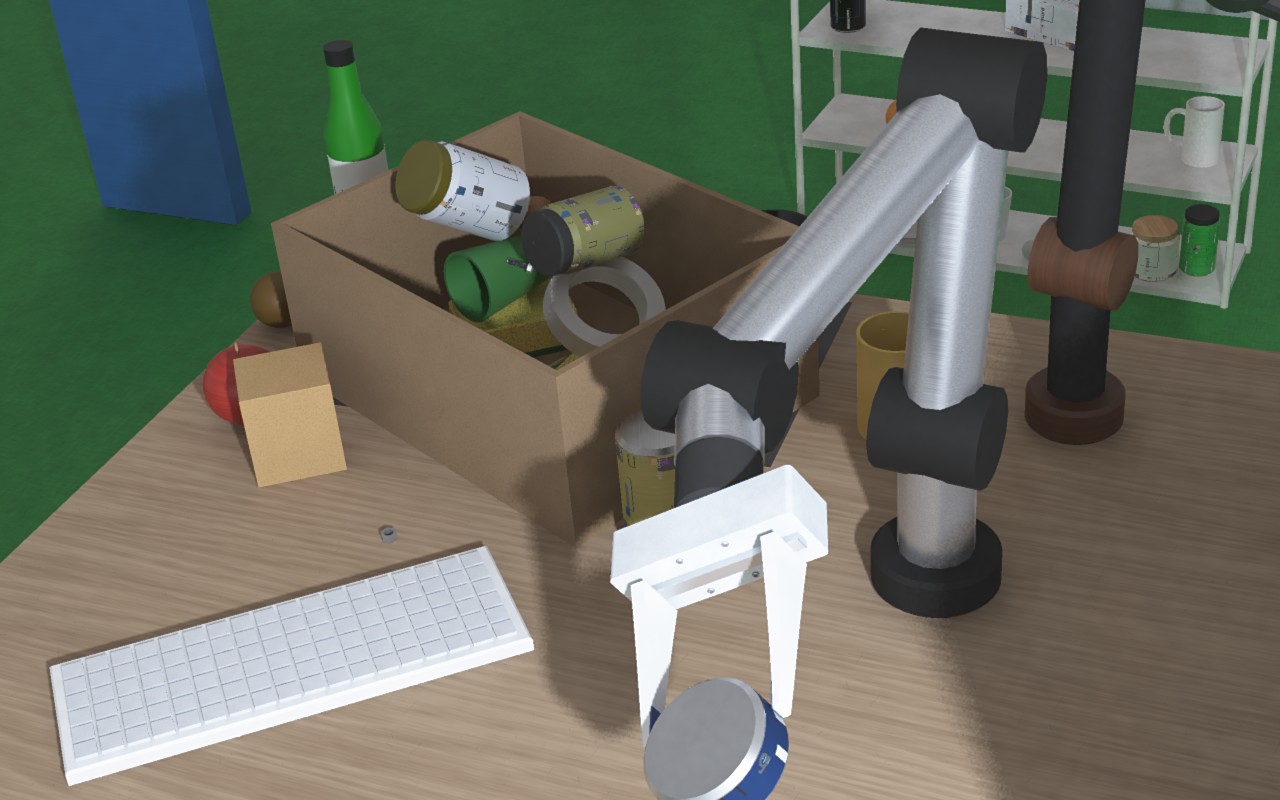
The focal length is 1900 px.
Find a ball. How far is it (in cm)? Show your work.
Position in the image: (270, 301)
Edge pixels: (263, 276), (273, 326)
Apparent size = √((273 − 263)² + (326 − 276)²) = 51 px
Physical size ≈ 5.1 cm
Depth = focal length × physical size / apparent size = 1900 × 5.1 / 51 = 190.0 cm
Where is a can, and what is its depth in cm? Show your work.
Position in the image: (716, 745)
Edge pixels: (648, 738), (788, 738)
Apparent size = 788 − 648 = 140 px
Physical size ≈ 8.6 cm
Depth = focal length × physical size / apparent size = 1900 × 8.6 / 140 = 116.7 cm
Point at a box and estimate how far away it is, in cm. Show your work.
Position in the image: (289, 414)
Edge pixels: (276, 351), (301, 478)
Apparent size = √((301 − 276)² + (478 − 351)²) = 129 px
Physical size ≈ 11.5 cm
Depth = focal length × physical size / apparent size = 1900 × 11.5 / 129 = 169.4 cm
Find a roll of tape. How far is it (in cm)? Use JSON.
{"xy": [606, 273], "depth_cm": 177.5}
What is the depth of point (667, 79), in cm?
445.2
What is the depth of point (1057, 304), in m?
1.61
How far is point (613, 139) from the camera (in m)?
4.21
